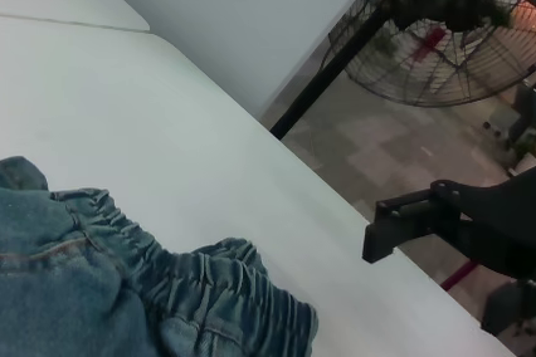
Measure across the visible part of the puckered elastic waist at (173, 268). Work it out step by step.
Real size ≈ 12.5 cm
Opposite edges: (78, 216), (310, 342)
Size in pixels = √((310 − 78)² + (342 − 216)²) = 264 px
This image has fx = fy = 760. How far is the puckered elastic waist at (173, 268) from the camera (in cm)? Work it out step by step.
Depth = focal length × real size ÷ size in pixels = 760 × 12.5 ÷ 264 = 36.0 cm
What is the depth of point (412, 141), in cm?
476.5
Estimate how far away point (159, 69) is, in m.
0.779
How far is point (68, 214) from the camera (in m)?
0.357
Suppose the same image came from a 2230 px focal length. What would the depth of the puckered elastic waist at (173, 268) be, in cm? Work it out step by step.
Depth = focal length × real size ÷ size in pixels = 2230 × 12.5 ÷ 264 = 105.6 cm
